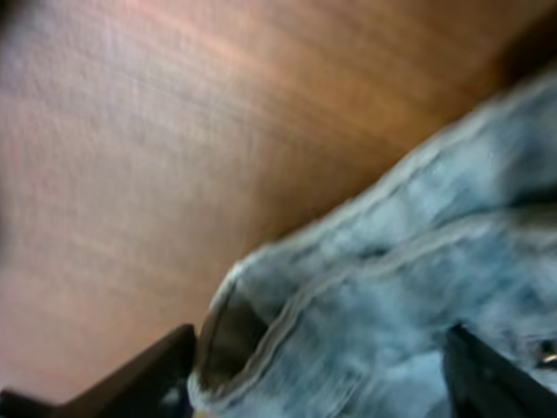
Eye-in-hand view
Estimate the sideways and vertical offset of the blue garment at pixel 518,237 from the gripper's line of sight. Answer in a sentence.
The planar move that aligns the end effector with the blue garment at pixel 518,237 is 0.033 m to the right and 0.041 m up.
